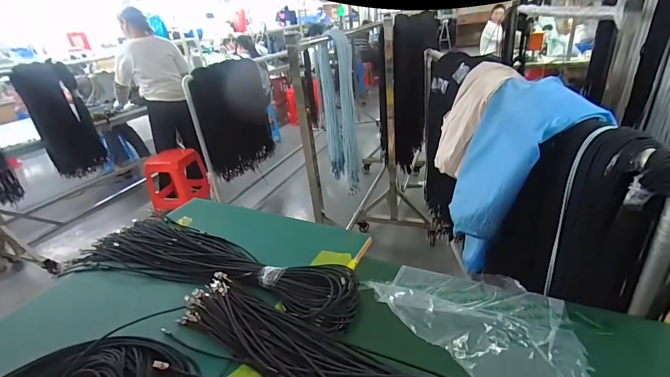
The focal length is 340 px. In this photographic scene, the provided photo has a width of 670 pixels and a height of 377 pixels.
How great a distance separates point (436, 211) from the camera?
1.423 meters

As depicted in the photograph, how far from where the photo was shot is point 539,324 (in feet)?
1.798

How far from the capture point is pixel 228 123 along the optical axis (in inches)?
91.31

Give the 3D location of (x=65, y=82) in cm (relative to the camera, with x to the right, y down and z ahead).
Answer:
(-180.2, -70.9, 227.1)

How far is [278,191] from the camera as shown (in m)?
2.720

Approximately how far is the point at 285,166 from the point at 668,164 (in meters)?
2.499

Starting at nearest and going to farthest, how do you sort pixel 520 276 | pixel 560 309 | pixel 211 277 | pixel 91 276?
pixel 560 309
pixel 211 277
pixel 91 276
pixel 520 276

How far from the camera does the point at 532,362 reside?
502 millimetres

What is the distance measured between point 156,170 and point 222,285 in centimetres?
228.6

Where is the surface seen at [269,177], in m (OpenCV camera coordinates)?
(-0.523, -0.091, 2.728)

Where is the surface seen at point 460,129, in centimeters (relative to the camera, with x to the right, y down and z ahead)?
(39.3, -18.6, 106.3)

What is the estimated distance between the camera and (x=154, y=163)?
2603 mm

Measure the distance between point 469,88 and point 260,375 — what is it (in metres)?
1.042

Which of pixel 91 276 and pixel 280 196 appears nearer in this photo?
pixel 91 276

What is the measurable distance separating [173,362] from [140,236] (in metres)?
0.452

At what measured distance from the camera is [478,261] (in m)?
0.936

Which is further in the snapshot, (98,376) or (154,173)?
(154,173)

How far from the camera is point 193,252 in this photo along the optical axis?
764 mm

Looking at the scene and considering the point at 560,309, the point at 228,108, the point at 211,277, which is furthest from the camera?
the point at 228,108

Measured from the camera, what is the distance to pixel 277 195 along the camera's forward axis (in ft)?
8.900

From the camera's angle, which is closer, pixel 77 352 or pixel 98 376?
pixel 98 376

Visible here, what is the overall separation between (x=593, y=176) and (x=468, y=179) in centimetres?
34.5

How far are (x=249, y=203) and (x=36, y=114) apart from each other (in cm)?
143.9
